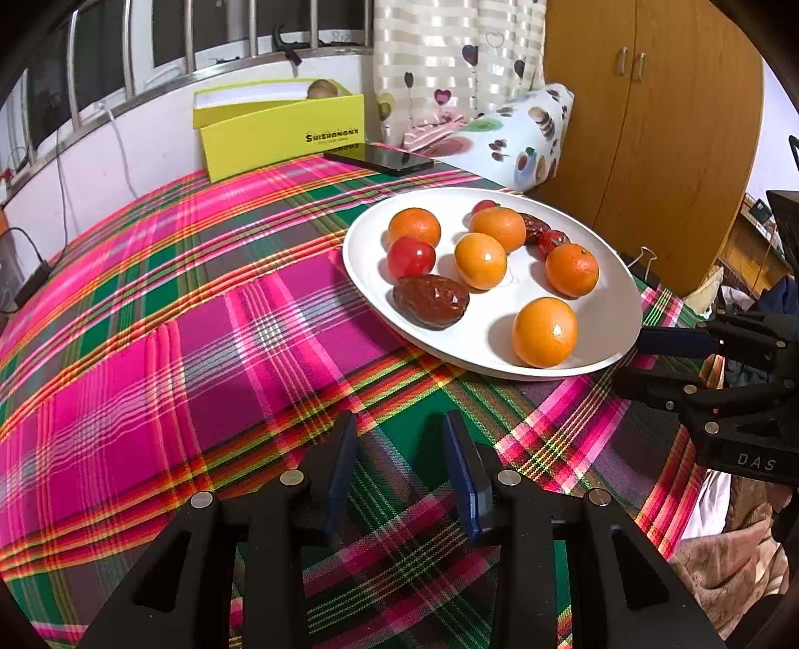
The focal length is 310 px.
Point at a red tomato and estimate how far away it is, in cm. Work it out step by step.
Pixel: (412, 255)
Edges: (387, 260), (434, 251)
Size in pixels = sqrt((434 - 387)**2 + (260 - 251)**2) = 48 px
Actual size ~ 2.8 cm
Distance from the camera = focal length * actual size / size in pixels = 310 * 2.8 / 48 = 18.1 cm
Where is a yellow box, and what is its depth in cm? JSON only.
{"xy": [256, 132], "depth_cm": 34.7}
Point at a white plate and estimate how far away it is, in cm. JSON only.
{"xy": [475, 343], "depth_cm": 15.3}
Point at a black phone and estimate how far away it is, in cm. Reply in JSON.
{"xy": [370, 156], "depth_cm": 36.4}
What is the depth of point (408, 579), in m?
0.09
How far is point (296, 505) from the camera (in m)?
0.07
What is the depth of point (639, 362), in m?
0.15
